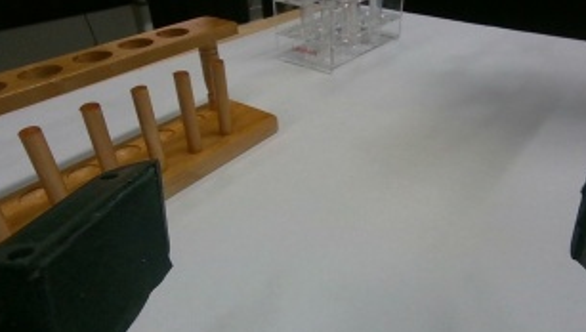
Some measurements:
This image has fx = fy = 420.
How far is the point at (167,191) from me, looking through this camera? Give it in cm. Around 28.1 cm.
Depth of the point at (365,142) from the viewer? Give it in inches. I'd say 13.0 in.
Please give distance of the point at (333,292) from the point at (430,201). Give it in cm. Straight line: 9.6 cm.
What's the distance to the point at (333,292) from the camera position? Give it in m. The depth is 0.209 m.
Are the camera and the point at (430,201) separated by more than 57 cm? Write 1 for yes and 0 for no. 0
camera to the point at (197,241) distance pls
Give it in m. It's about 0.247 m away.
